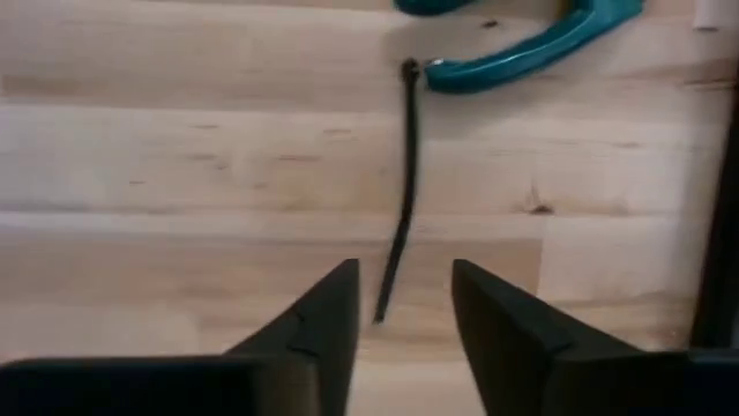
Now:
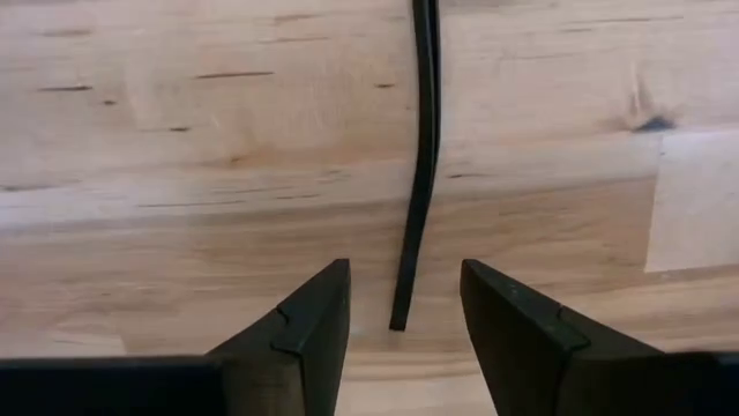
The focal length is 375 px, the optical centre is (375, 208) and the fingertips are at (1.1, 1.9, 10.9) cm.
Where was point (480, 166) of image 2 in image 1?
[435, 225]
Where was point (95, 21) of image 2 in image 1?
[223, 121]
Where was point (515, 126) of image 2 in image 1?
[457, 203]
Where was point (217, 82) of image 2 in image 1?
[288, 162]
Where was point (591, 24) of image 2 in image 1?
[507, 152]
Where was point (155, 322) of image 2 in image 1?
[221, 305]
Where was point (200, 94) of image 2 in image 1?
[276, 167]
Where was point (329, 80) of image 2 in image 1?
[352, 166]
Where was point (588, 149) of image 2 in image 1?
[501, 221]
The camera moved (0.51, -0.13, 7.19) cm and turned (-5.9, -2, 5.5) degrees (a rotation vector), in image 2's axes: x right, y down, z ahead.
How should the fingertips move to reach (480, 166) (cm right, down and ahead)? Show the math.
Same point in image 1: (435, 225)
Lens distortion: small
Without the rotation = (435, 225) rotated by (5.9, 2, -5.5) degrees = (448, 180)
Parallax in x = 448 − 480 = -32 px
Pixels from centre = 448 − 375 = 73 px
Depth = (focal length × move right − pixels from centre × move ahead) ÷ parallax = (375 × 0.51 − 73 × 7.19) ÷ (-32) = (191.25 − 524.87) ÷ (-32) = -333.62 ÷ (-32) = 10.4 cm
Right of the camera = (x − centre x) × depth ÷ focal length = (480 − 375) × 10.4 ÷ 375 = 2.9 cm
Down from the camera = (y − centre y) × depth ÷ focal length = (166 − 208) × 10.4 ÷ 375 = -1.2 cm
Offset = (right, down, depth) − fingertips = (2.9, -1.2, 10.4) − (1.1, 1.9, 10.9) = (1.8, -3.1, -0.5) cm
Between the fingers? no
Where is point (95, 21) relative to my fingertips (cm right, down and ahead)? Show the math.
Same point in image 1: (223, 121)
Lens distortion: small
Without the rotation = (223, 121) rotated by (5.9, 2, -5.5) degrees = (225, 96)
Parallax in x = 225 − 95 = 130 px
Pixels from centre = 225 − 375 = -150 px
Depth = (focal length × move right − pixels from centre × move ahead) ÷ parallax = (375 × 0.51 − (-150) × 7.19) ÷ 130 = (191.25 − (-1078.5)) ÷ 130 = 1269.75 ÷ 130 = 9.8 cm
Right of the camera = (x − centre x) × depth ÷ focal length = (95 − 375) × 9.8 ÷ 375 = -7.3 cm
Down from the camera = (y − centre y) × depth ÷ focal length = (21 − 208) × 9.8 ÷ 375 = -4.9 cm
Offset = (right, down, depth) − fingertips = (-7.3, -4.9, 9.8) − (1.1, 1.9, 10.9) = (-8.4, -6.8, -1.1) cm
Between the fingers? no
